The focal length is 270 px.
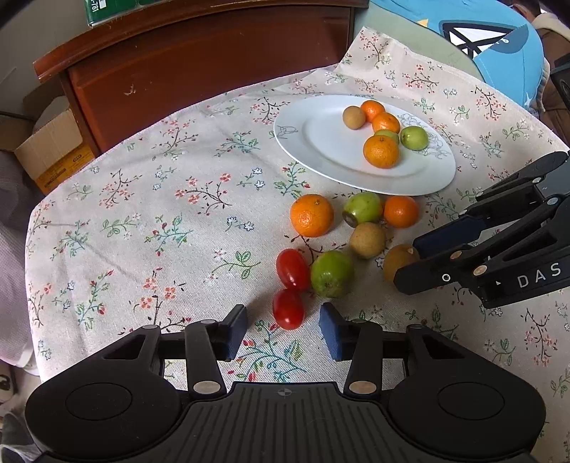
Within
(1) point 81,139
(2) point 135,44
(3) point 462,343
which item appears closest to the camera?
(3) point 462,343

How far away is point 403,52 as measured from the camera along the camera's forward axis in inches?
11.99

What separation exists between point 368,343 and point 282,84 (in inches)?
15.59

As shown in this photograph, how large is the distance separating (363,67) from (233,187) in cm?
34.9

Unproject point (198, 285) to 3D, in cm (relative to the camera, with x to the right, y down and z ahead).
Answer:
(-6.2, 2.8, 18.1)

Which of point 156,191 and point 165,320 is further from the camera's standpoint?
point 156,191

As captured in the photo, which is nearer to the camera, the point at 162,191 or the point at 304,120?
the point at 162,191

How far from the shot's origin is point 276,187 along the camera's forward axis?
23.1 centimetres

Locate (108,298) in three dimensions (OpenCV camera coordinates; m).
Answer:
(-0.137, 0.041, 0.171)

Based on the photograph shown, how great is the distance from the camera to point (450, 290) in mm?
173

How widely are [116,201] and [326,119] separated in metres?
0.254

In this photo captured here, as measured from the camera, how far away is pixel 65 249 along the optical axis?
0.634ft

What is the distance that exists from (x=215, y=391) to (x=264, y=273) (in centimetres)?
13.0

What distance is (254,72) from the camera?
12.80 inches

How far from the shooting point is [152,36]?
7.83 inches

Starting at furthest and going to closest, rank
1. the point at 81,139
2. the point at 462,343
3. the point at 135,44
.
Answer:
the point at 81,139, the point at 135,44, the point at 462,343

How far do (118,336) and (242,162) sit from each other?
0.191m

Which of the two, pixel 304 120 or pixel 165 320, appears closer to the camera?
pixel 165 320

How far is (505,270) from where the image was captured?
79mm

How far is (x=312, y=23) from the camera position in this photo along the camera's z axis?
0.301 m

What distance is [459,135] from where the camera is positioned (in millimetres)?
303

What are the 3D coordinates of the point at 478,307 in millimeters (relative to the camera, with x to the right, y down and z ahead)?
(150, 48, 163)

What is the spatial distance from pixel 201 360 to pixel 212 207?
16.7cm
